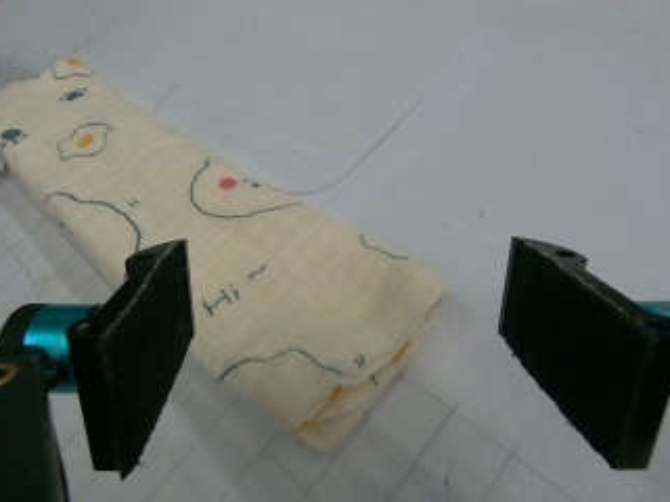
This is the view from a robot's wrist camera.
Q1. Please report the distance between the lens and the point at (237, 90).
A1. 26.3 cm

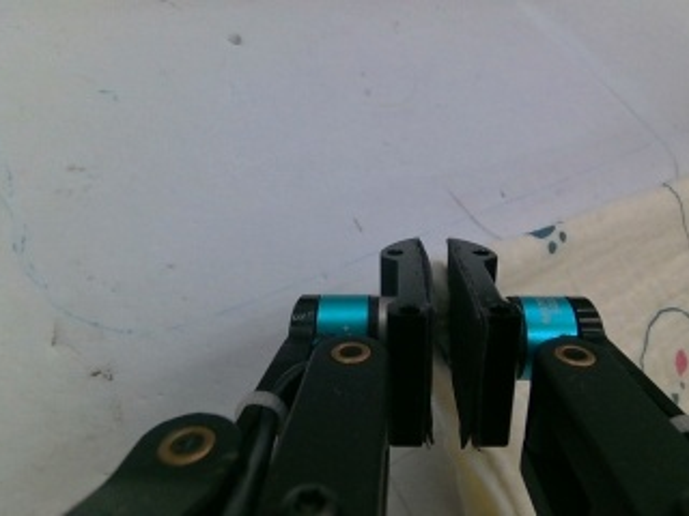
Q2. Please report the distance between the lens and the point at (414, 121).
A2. 19.6 cm

